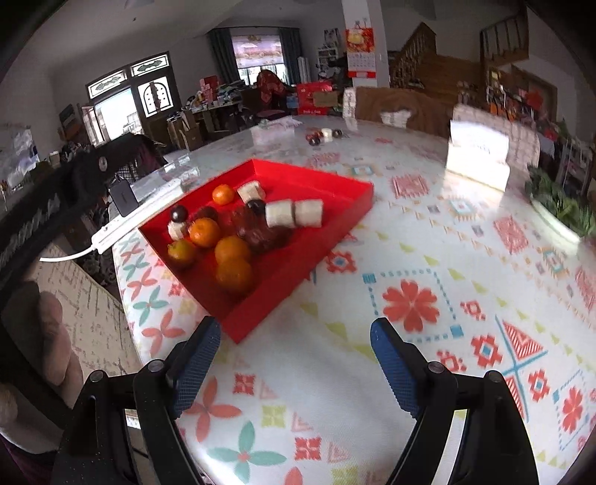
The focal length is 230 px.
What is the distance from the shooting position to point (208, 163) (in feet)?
1.75

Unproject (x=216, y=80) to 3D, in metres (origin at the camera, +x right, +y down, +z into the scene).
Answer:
(-1.454, -3.294, 3.132)

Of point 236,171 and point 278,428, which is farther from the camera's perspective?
point 236,171

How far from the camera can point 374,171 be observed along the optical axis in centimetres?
36.9

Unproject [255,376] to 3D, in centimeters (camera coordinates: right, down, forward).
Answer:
(-2.9, 8.9, 15.4)

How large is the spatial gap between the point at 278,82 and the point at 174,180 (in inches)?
138.87

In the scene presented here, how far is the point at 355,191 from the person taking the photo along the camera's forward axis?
0.28m

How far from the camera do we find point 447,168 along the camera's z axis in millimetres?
355

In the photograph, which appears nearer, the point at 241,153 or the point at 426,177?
the point at 426,177

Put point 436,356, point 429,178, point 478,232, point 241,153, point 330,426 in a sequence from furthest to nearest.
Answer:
point 241,153 > point 429,178 > point 478,232 > point 436,356 > point 330,426

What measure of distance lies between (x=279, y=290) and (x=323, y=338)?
54mm

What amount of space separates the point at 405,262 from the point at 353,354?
4.38 inches

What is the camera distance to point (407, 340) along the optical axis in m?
0.16

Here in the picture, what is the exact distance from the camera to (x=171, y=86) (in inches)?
134.56

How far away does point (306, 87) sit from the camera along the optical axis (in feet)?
7.42

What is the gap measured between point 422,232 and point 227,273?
0.22 meters

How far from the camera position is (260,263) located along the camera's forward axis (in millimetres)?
235

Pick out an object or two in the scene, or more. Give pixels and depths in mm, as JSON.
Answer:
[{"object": "tissue box", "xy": [478, 155], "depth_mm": 295}, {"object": "red box", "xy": [316, 97], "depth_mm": 2294}, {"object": "patterned-cloth bench", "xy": [410, 239], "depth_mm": 235}]
